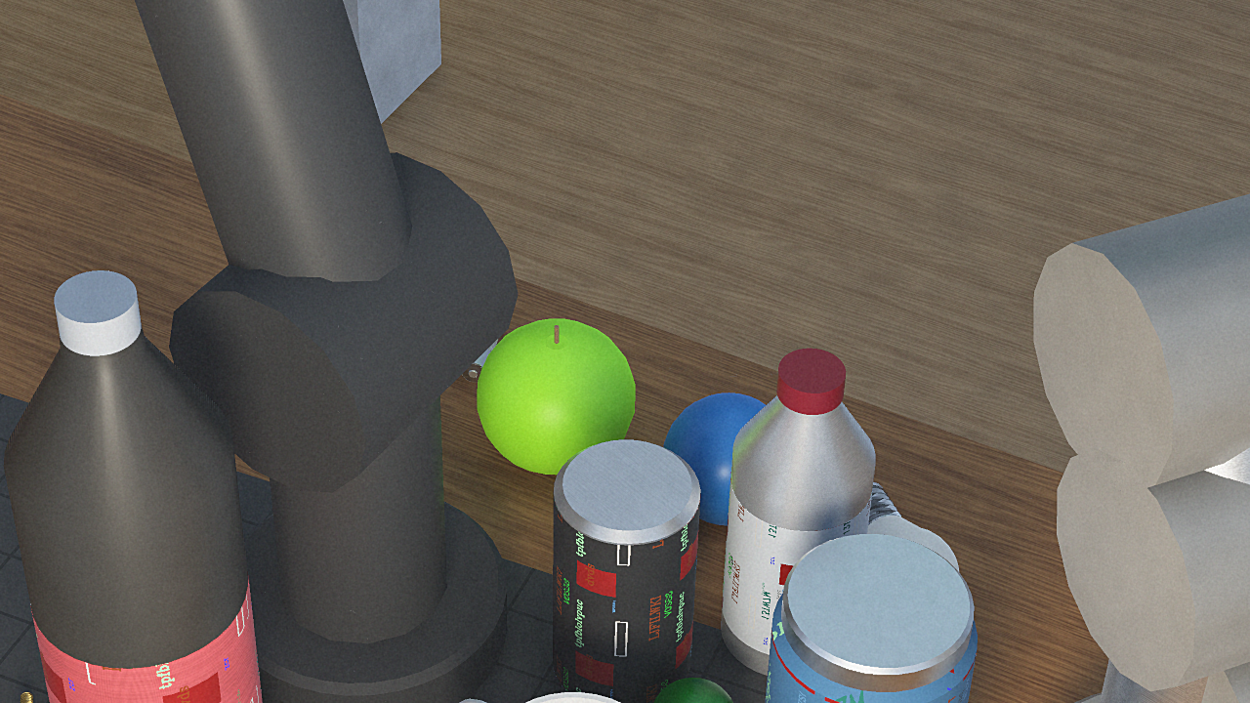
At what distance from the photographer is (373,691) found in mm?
1160

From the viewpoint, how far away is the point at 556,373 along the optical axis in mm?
1267

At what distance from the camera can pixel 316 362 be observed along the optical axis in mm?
1030

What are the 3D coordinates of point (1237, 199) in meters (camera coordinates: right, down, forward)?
(0.238, -0.059, 0.988)

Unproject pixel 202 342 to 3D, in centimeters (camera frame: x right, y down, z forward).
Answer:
(-17.7, -0.4, 106.6)

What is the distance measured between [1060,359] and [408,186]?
287 millimetres

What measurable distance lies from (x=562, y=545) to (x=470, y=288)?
0.132 metres

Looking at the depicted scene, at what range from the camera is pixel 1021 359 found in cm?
250.0

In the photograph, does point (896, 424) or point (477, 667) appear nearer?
point (477, 667)

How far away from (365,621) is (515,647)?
0.089 metres

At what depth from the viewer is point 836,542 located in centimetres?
110.3

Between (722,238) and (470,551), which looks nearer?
(470,551)

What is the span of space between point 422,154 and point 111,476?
1.796 metres

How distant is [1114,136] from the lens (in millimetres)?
2779

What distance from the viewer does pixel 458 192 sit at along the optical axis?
3.588ft

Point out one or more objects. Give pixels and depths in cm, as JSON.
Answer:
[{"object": "bottle", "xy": [130, 516], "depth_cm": 95.4}, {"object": "can", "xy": [624, 570], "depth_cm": 112.6}]

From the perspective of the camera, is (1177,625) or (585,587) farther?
(585,587)

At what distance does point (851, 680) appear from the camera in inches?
41.54
